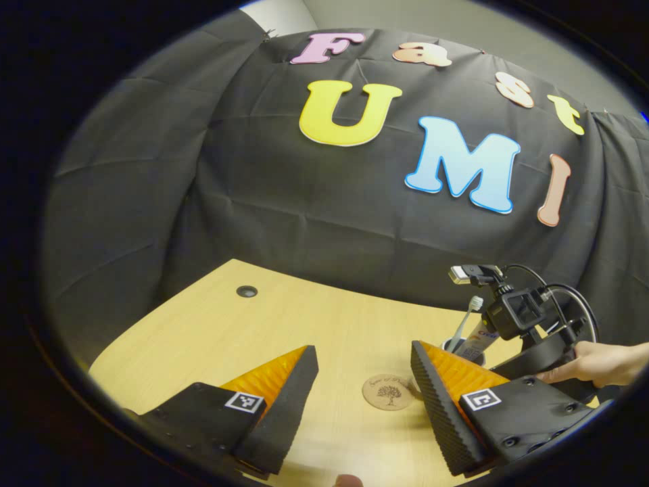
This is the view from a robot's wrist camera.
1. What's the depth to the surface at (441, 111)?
Around 0.577 meters
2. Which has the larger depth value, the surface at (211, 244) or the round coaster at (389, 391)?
The surface at (211, 244)
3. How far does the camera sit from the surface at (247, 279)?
Around 0.647 meters
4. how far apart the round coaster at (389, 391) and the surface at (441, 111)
Around 0.973 meters
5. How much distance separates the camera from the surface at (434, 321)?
Around 0.580 meters
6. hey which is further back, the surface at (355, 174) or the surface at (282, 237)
The surface at (282, 237)
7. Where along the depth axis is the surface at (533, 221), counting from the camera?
Around 0.558 meters
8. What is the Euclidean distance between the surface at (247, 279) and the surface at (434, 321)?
Around 0.609 meters
